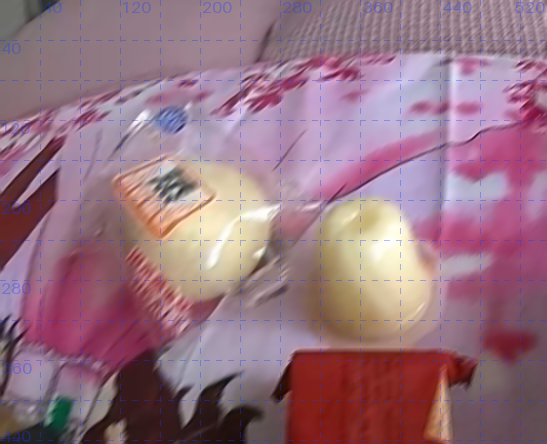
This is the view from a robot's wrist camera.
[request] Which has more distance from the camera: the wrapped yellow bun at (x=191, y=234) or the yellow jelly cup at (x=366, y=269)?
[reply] wrapped yellow bun
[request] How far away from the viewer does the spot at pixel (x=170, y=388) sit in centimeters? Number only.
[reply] 16
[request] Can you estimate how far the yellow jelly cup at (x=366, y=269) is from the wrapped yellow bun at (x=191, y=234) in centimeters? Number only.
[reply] 6
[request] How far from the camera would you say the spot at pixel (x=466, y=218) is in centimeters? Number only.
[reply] 16
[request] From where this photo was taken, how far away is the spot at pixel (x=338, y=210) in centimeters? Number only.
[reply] 13
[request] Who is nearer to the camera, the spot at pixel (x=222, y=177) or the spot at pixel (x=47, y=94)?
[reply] spot at pixel (x=222, y=177)
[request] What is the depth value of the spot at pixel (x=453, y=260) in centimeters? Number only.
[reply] 15
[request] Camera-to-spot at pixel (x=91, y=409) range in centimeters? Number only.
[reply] 16
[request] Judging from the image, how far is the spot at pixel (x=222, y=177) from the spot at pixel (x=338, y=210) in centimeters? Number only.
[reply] 5
